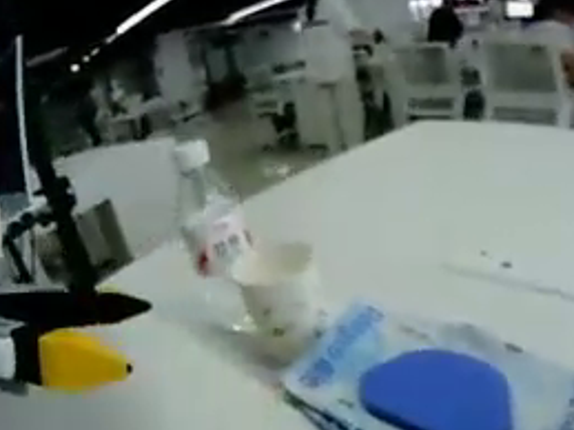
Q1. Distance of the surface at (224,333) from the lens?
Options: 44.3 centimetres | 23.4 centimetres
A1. 44.3 centimetres

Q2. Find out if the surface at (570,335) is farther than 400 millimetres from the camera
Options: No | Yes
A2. No

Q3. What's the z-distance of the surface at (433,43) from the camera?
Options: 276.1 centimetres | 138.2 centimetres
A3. 276.1 centimetres

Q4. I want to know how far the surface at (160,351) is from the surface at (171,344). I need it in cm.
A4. 1.3 centimetres

